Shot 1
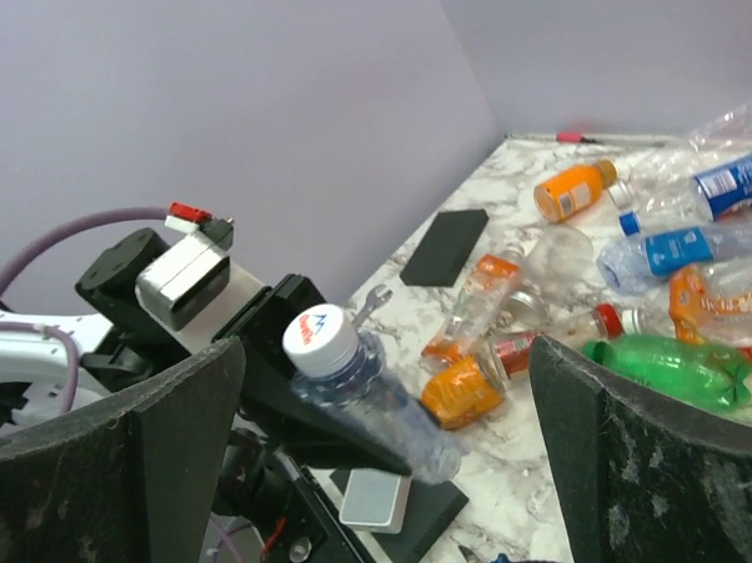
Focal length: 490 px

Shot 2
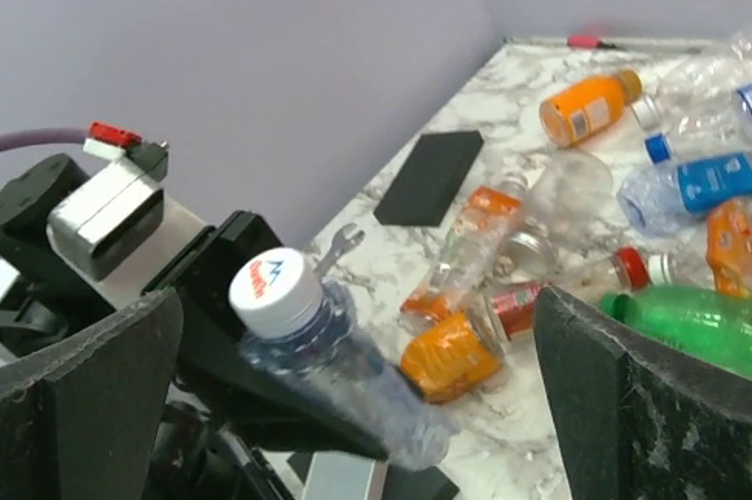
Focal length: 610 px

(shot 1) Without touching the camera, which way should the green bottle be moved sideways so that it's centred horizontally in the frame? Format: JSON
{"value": "left"}
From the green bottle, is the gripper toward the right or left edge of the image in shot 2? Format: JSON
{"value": "left"}
